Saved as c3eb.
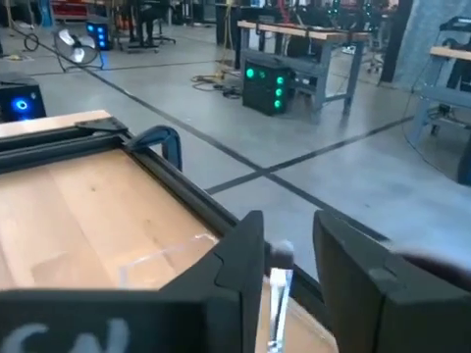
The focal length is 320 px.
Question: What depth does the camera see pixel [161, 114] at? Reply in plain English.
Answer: It's roughly 9.6 feet from the lens.

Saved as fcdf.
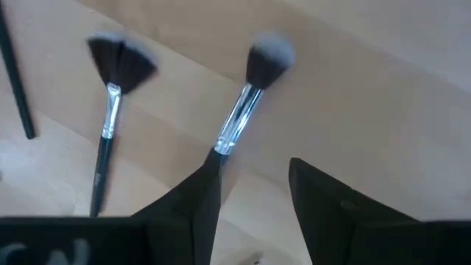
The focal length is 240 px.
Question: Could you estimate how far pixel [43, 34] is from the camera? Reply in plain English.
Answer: About 0.6 feet.

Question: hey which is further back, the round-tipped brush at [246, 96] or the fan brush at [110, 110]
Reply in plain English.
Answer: The fan brush, it's more distant.

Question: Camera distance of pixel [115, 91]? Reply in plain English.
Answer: Approximately 0.6 feet.

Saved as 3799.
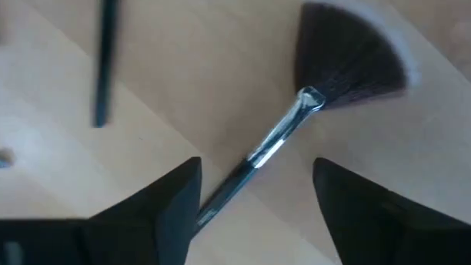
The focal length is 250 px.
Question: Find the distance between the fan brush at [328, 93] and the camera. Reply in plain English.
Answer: Looks like 0.3 feet.

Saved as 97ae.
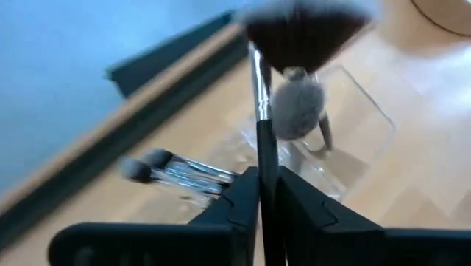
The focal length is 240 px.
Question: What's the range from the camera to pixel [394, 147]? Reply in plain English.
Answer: 0.8 feet.

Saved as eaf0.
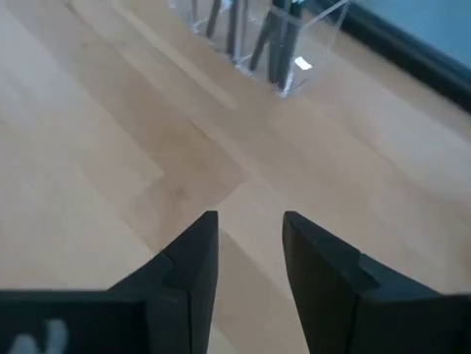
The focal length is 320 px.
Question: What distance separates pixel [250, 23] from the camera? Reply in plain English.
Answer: Close to 1.0 feet.

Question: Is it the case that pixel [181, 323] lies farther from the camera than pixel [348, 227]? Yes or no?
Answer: No

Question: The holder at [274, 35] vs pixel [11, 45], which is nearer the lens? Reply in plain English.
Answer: Looks like the holder at [274, 35].

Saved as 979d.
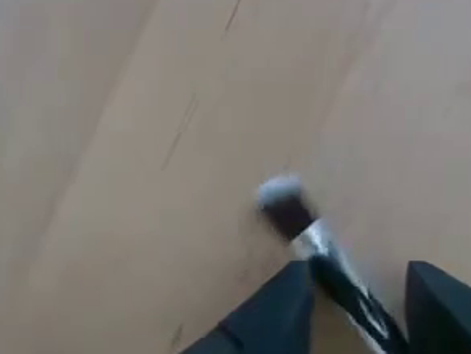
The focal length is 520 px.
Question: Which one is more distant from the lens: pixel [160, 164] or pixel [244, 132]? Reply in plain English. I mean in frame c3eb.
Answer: The farther one is pixel [244, 132].

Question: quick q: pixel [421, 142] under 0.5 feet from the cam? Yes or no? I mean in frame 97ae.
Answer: No

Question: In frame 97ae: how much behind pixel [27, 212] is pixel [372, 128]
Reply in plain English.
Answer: Around 0.2 feet deeper.

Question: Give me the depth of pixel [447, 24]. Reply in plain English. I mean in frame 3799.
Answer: Roughly 0.3 feet from the viewpoint.

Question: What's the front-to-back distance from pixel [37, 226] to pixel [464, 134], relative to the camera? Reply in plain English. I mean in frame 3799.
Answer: Pixel [464, 134] is 0.2 feet farther back.

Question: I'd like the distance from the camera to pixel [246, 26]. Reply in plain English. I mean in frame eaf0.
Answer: Somewhere near 1.0 feet.

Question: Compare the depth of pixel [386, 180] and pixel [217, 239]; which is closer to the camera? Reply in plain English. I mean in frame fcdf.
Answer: pixel [386, 180]

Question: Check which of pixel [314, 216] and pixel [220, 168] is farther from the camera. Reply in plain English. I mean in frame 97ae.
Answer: The farther one is pixel [220, 168].

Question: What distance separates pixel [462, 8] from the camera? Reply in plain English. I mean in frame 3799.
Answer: Close to 0.3 feet.

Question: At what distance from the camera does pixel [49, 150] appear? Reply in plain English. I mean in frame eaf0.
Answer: It's about 0.9 feet away.

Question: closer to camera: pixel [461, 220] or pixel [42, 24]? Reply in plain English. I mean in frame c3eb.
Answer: pixel [461, 220]

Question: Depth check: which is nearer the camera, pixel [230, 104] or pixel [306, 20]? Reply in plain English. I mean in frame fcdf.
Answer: It looks like pixel [306, 20] is nearer.

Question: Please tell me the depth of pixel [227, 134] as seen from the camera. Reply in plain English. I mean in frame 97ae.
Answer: Pixel [227, 134] sits about 0.7 feet away.

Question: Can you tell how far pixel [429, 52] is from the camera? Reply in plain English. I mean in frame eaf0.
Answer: About 1.1 feet.

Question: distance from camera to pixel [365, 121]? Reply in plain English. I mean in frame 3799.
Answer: That's 0.3 feet.

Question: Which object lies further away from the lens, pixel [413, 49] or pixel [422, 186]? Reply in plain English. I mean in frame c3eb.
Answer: That's pixel [413, 49].

